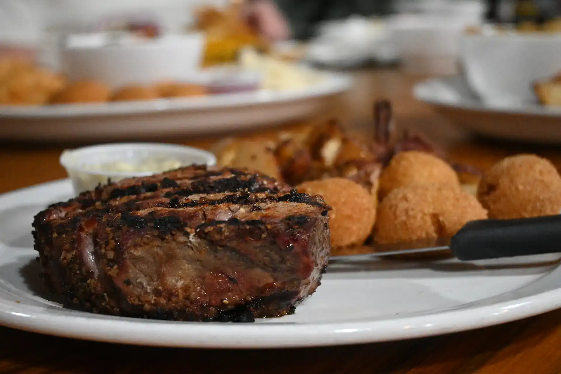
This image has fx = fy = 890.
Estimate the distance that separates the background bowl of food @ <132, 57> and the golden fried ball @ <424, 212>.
389 millimetres
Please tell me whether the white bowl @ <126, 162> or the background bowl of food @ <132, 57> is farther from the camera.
The background bowl of food
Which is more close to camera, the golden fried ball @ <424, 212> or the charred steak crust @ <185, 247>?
The charred steak crust
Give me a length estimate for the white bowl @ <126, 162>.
68 millimetres
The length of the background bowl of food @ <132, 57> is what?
108 millimetres
